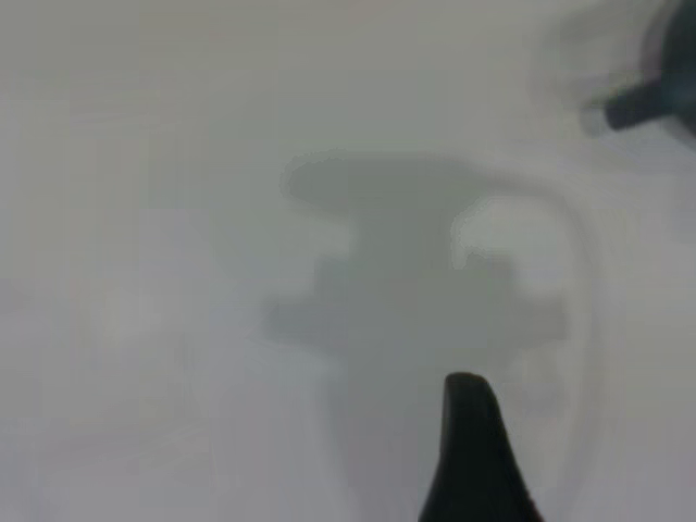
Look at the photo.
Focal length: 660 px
Query: Can you tell how far the surface at (x=323, y=136) is from the camera? Report lengths in centimetres. Return JSON.
Result: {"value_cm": 36.3}
Query: the depth at the surface at (x=666, y=121)? Report lengths in centimetres. Return JSON.
Result: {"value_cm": 34.6}
Query: If you measured straight from the grey cup near (x=641, y=103) to the surface at (x=201, y=276) with a ruler, what would you get? Report lengths in centimetres. Return JSON.
Result: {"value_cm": 24.8}
Query: Estimate the distance between the camera and the grey cup near (x=641, y=103). Report lengths in centimetres. Return JSON.
Result: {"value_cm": 33.5}
Query: If I'm looking through this camera, how far away is the surface at (x=103, y=457)? Report lengths in centimetres. Return JSON.
Result: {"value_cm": 38.9}
Query: What is the depth value of the surface at (x=667, y=128)? Report lengths in centimetres. Return JSON.
Result: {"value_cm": 34.6}
Query: Estimate the true distance between the surface at (x=570, y=439) and the surface at (x=367, y=30). Report lengths in centimetres. Return JSON.
Result: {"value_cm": 24.6}
Query: Estimate, in the real 3D scene, the distance from the surface at (x=667, y=128) to the surface at (x=666, y=121). Report lengths in centimetres. Return JSON.
Result: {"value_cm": 0.4}
